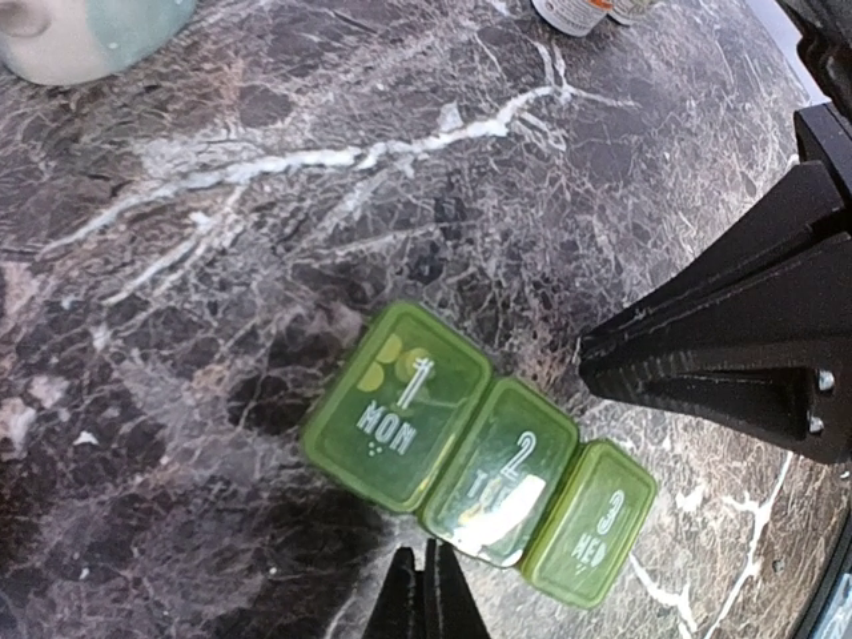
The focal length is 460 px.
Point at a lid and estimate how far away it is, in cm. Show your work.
Location: (386, 426)
Edge pixels: (347, 486), (451, 330)
Size in the image = sqrt((451 - 347)^2 + (486 - 330)^2) = 187 px
Actual size ≈ 3.9 cm
Depth = focal length * actual size / size in the image = 460 * 3.9 / 187 = 9.6 cm
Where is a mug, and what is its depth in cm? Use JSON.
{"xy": [60, 43], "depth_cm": 7.9}
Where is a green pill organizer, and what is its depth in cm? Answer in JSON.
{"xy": [445, 442], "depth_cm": 9.3}
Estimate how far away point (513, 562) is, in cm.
9.3
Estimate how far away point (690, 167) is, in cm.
18.1
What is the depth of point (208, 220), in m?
0.11
